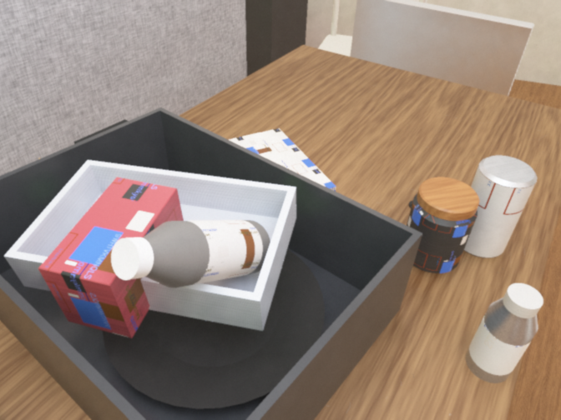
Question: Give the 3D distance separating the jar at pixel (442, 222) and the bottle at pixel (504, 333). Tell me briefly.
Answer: ~0.145m

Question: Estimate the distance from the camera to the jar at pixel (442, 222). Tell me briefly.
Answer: Roughly 0.524m.

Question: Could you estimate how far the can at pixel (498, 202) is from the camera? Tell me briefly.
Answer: I'd say 0.543m.

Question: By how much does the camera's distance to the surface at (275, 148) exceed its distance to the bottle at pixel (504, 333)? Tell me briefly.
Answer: Something like 0.301m.

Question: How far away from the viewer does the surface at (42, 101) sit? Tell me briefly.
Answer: 0.840m from the camera.

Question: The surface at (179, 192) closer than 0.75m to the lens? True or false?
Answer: true

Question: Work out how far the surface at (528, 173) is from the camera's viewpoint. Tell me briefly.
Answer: Maybe 0.540m.

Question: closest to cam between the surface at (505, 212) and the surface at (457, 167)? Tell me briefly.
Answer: The surface at (505, 212), I think.

